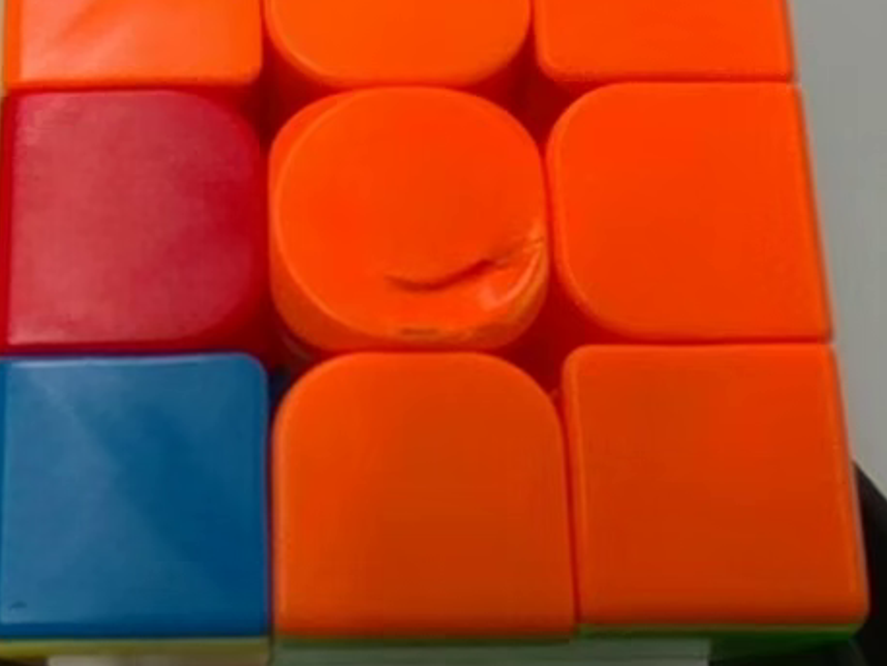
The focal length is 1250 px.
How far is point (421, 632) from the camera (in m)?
0.083
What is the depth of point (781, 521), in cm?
8.5
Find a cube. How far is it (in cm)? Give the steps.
Pixel: (126, 436)
Endpoints: (122, 359), (122, 651)
Apparent span = 651 - 359 = 292 px
Physical span ≈ 2.0 cm
Distance from the camera = focal length × physical span / apparent span = 1250 × 2.0 / 292 = 8.6 cm
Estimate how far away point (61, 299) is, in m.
0.090
